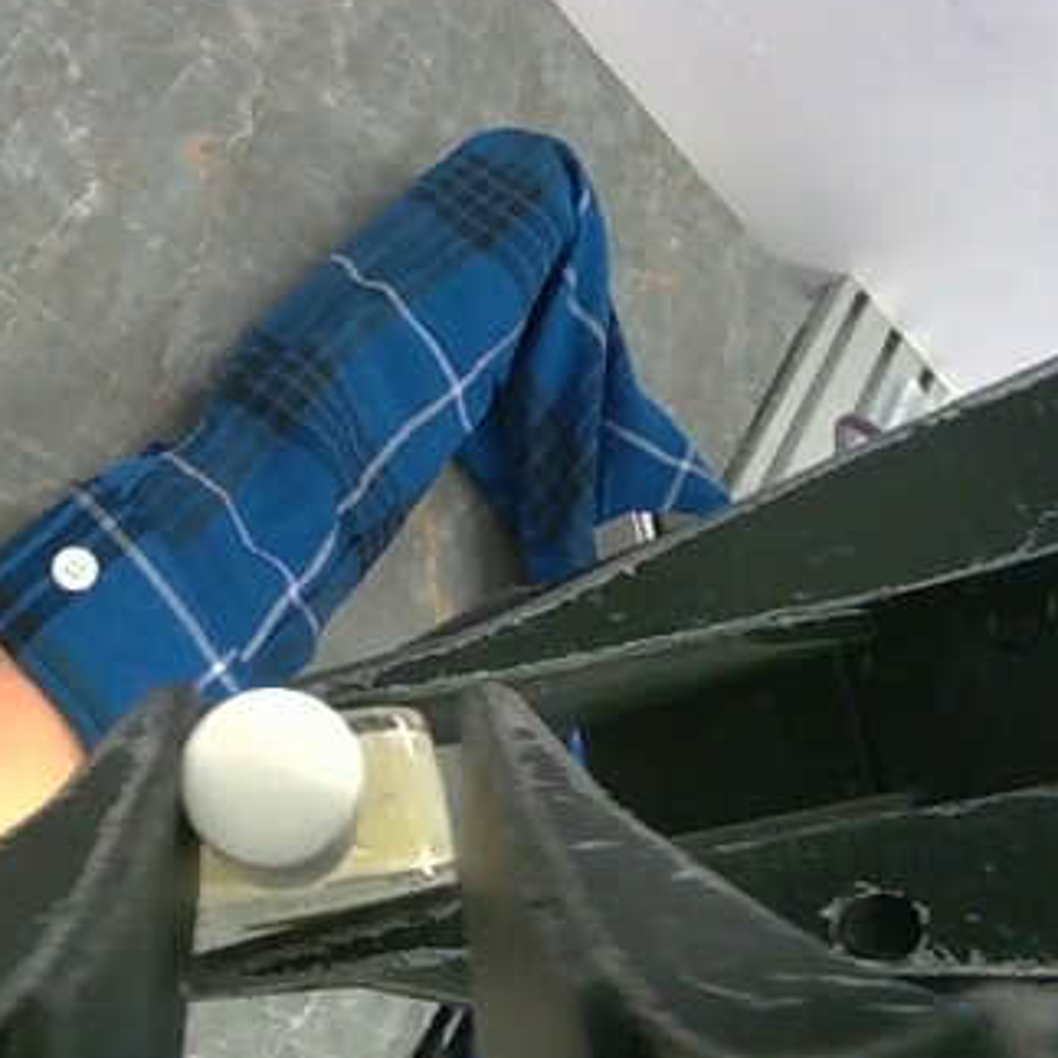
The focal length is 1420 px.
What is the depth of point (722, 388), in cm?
68.8
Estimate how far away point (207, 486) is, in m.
0.44
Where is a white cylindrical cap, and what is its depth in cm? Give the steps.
Location: (276, 774)
Edges: (273, 689), (273, 869)
Size in the image = 869 - 689 = 180 px
Actual size ≈ 1.6 cm
Depth = focal length * actual size / size in the image = 1420 * 1.6 / 180 = 12.6 cm
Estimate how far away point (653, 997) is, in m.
0.07
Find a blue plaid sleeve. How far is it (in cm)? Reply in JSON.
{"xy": [440, 352], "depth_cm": 51.8}
